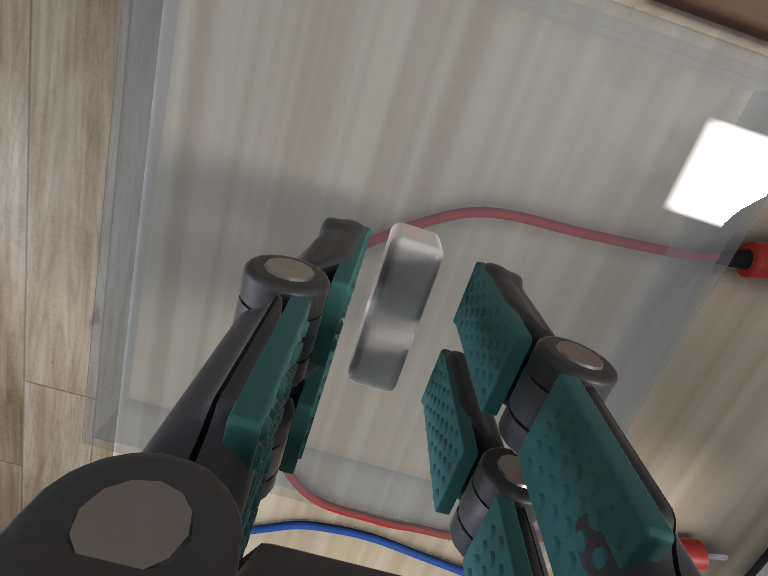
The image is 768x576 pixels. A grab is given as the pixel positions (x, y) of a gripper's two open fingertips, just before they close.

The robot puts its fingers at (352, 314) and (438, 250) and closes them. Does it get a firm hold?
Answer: No

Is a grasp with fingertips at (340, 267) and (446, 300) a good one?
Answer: Yes

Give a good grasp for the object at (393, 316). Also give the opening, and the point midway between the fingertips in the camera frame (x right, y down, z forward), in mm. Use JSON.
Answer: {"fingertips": [[341, 267], [446, 298]], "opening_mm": 39, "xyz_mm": [4, -2, 168]}

